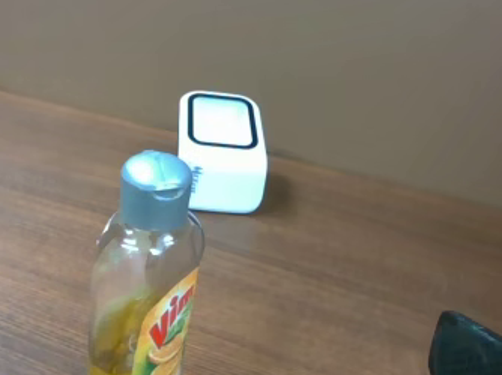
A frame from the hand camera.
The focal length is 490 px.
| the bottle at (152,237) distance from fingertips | 11.7 centimetres |
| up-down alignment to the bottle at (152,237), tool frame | 4.8 centimetres down |
